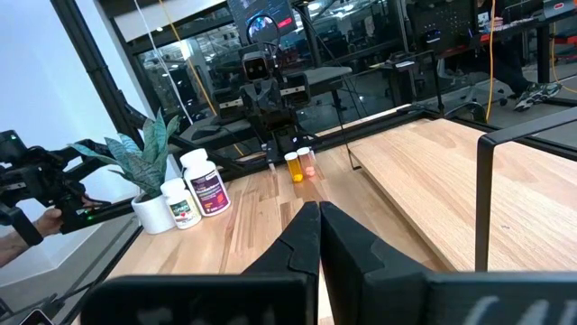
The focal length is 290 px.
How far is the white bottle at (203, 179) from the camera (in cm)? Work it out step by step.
Physical span ~ 13.5 cm
Endpoints: (190, 151), (218, 213)
Span in pixels = sqrt((218 - 190)**2 + (213 - 151)**2) = 68 px
Distance = focal length * physical span / span in pixels = 290 * 13.5 / 68 = 57.6 cm
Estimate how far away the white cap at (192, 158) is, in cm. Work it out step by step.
Physical span ~ 5.0 cm
Endpoints: (182, 163), (206, 152)
Span in pixels = sqrt((206 - 182)**2 + (163 - 152)**2) = 26 px
Distance = focal length * physical span / span in pixels = 290 * 5.0 / 26 = 55.8 cm
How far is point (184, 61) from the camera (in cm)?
331.7
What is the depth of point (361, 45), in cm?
349.6
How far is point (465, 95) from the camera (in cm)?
326.6
